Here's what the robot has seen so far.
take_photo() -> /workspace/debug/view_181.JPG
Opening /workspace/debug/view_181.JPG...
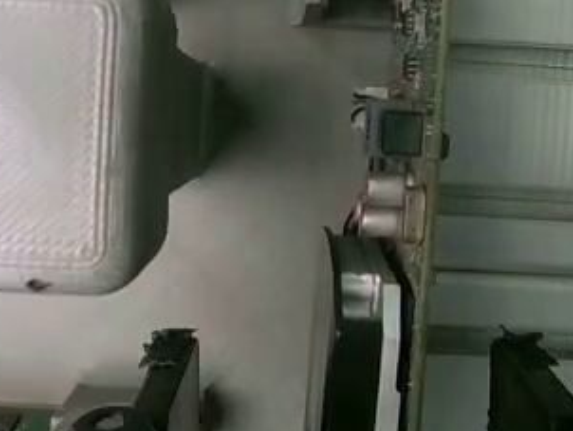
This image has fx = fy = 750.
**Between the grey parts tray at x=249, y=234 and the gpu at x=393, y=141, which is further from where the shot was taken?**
the grey parts tray

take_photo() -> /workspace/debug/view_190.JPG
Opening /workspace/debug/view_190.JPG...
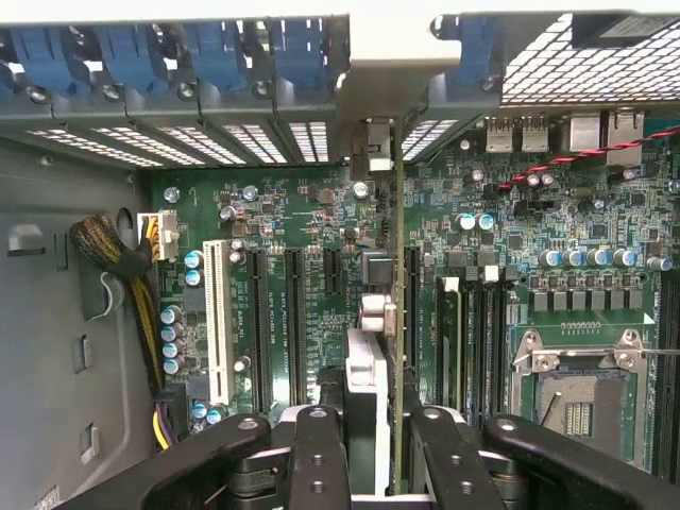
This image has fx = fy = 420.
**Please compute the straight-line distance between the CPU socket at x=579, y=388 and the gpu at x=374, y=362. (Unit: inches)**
roughly 6.5in

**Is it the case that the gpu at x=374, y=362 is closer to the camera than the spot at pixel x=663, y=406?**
yes

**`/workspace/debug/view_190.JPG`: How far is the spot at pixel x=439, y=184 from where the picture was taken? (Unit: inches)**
roughly 8.8in

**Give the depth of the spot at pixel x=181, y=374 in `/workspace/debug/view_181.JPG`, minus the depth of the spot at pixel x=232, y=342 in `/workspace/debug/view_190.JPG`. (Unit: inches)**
-3.8in

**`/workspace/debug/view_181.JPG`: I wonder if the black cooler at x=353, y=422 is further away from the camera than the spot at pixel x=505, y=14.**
no

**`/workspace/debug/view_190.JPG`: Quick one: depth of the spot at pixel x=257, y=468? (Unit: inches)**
roughly 3.7in

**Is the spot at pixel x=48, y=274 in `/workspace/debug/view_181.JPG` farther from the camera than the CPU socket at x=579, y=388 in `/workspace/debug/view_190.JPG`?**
no

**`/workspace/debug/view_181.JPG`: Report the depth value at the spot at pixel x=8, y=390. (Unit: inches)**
roughly 8.4in

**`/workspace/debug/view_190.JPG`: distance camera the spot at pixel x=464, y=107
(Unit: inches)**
roughly 4.5in

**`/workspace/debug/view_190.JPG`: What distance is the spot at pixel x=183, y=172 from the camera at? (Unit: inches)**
roughly 8.7in

